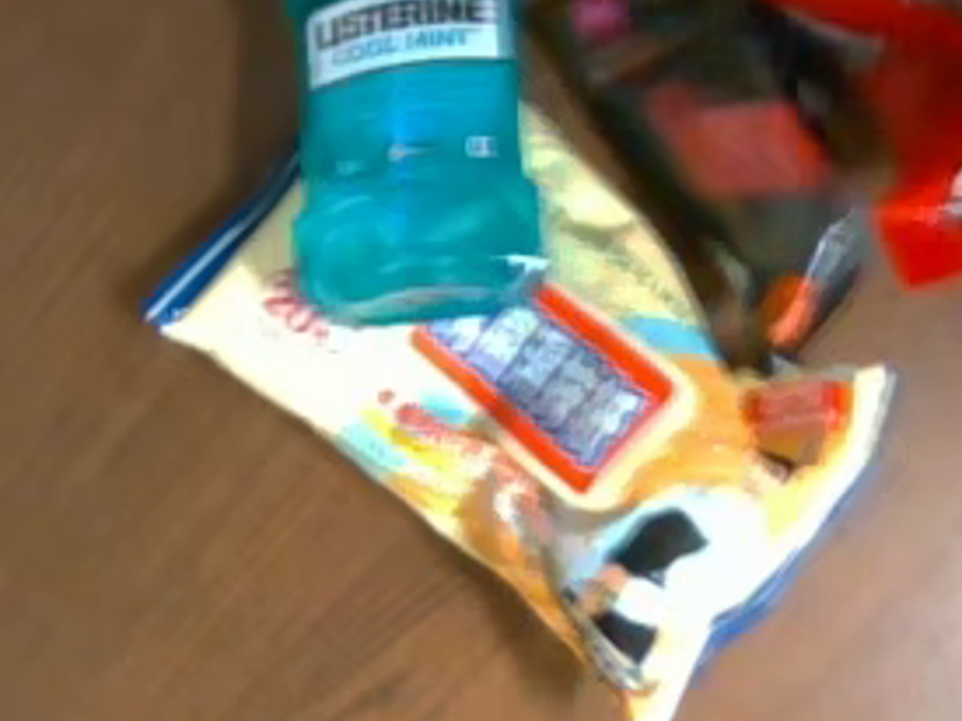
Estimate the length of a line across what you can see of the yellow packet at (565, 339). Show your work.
True size ≈ 11.3 cm
Endpoints: (418, 508), (655, 237)
Size in the image = √((655 - 418)² + (508 - 237)²) = 360 px
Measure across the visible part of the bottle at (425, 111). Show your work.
True size ≈ 6.3 cm
Endpoints: (306, 117), (516, 107)
Size in the image = √((516 - 306)² + (117 - 107)²) = 210 px
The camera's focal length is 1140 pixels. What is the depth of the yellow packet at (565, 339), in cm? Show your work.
Distance from the camera = focal length × true size / size in the image = 1140 × 11.3 / 360 = 35.8 cm
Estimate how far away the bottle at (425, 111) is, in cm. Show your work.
Distance from the camera = focal length × true size / size in the image = 1140 × 6.3 / 210 = 34.2 cm
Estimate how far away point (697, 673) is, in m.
0.39
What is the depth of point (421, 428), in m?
0.36
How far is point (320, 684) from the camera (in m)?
0.41
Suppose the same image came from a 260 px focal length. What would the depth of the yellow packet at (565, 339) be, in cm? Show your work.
Distance from the camera = focal length × true size / size in the image = 260 × 11.3 / 360 = 8.2 cm
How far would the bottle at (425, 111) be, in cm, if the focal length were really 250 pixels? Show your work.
Distance from the camera = focal length × true size / size in the image = 250 × 6.3 / 210 = 7.5 cm
